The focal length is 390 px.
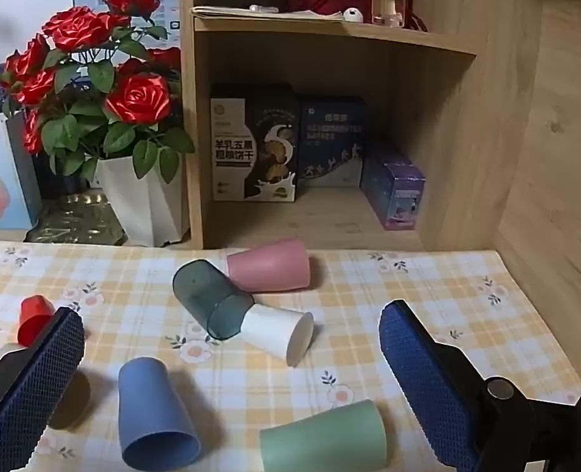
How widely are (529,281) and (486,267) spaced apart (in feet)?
0.290

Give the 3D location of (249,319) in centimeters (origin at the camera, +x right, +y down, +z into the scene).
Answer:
(-4.5, 9.6, 43.4)

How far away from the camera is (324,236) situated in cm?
72.4

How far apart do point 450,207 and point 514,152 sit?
15.4cm

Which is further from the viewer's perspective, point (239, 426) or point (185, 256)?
point (185, 256)

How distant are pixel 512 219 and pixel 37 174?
3.144 ft

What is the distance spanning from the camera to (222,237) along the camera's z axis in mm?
687

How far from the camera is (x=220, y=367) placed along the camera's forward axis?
0.425 metres

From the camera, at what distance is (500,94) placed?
51.9cm

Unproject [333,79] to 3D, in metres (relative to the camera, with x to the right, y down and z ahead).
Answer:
(0.105, -0.349, 0.826)

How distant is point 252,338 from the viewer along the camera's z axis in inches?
16.99

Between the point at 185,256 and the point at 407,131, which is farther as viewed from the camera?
the point at 407,131

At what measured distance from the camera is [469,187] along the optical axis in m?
0.605

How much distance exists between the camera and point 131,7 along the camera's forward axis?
1.427 ft

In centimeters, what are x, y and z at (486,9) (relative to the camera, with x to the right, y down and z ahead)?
(30.7, -31.9, 44.9)

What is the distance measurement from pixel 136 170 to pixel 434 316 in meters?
0.455

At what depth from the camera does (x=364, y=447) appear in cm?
29.0

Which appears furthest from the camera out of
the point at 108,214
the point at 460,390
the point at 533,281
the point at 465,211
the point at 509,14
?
the point at 108,214

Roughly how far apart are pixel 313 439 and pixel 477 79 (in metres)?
0.524

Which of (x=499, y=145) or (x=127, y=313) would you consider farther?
(x=499, y=145)

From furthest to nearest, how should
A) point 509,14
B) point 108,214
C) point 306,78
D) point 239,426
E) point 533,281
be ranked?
1. point 306,78
2. point 108,214
3. point 533,281
4. point 509,14
5. point 239,426

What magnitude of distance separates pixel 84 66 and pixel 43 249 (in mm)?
342

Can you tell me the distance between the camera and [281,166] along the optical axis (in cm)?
77.4
